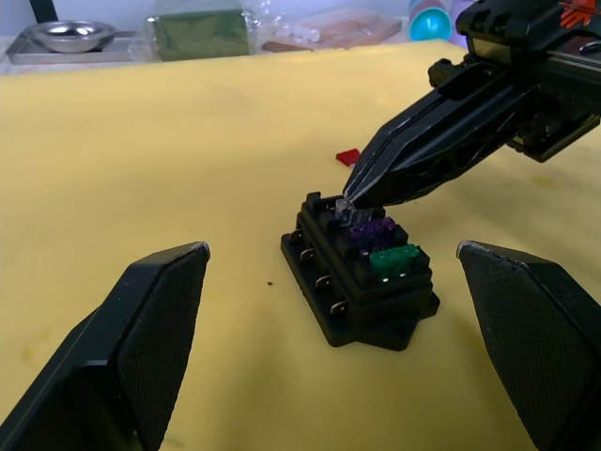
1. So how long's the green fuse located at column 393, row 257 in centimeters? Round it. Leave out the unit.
2
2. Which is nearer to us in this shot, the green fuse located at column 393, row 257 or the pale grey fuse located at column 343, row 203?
green fuse
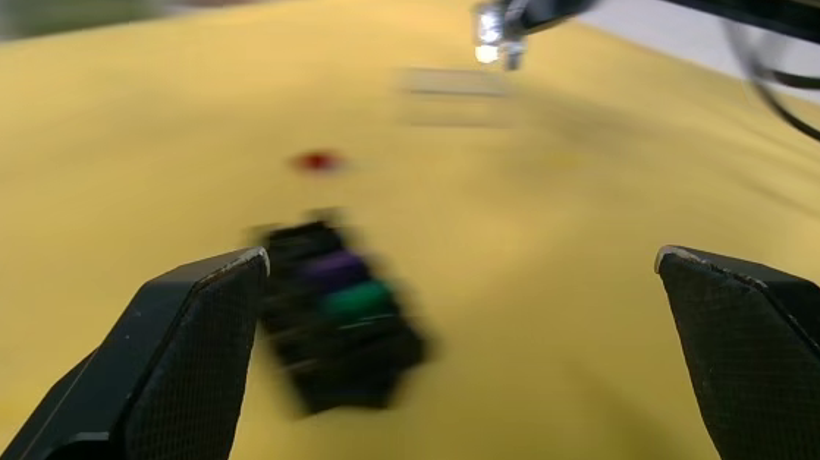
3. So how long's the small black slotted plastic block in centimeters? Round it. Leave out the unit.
7
